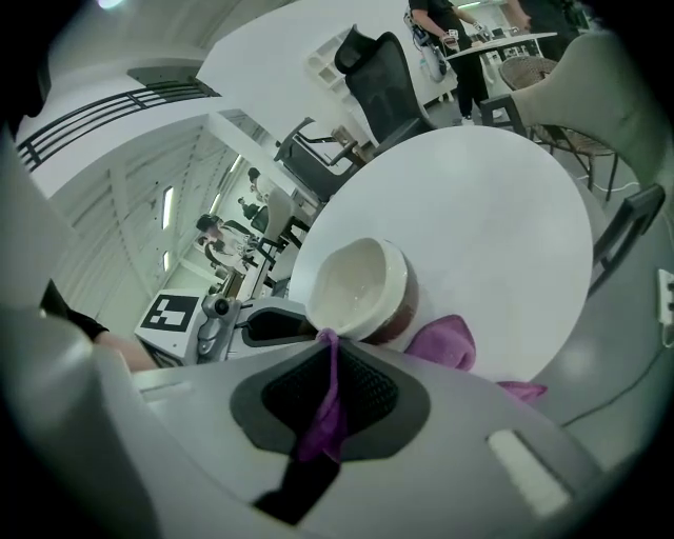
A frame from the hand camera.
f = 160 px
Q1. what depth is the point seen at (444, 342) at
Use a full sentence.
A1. The point seen at (444, 342) lies at roughly 10.0 centimetres from the camera.

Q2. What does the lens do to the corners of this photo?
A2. The wide-angle lens leaves the corners dark.

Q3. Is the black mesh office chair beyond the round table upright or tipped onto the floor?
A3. The black mesh chair is upright.

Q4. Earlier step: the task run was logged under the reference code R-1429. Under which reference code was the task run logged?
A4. R-1429

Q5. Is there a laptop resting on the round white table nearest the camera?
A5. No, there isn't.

